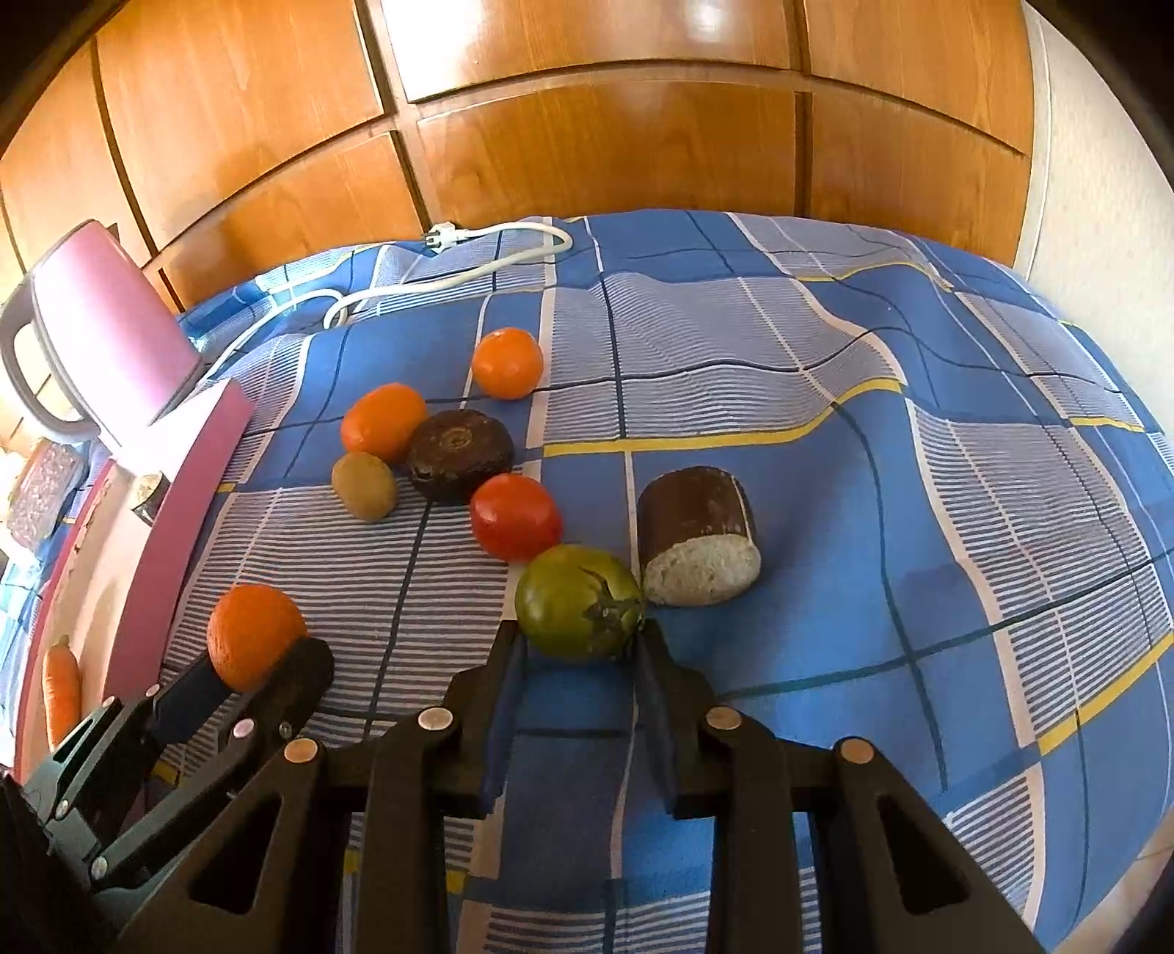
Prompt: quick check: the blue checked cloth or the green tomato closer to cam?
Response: That's the green tomato.

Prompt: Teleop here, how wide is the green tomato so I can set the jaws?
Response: That'd be about 1.3 in.

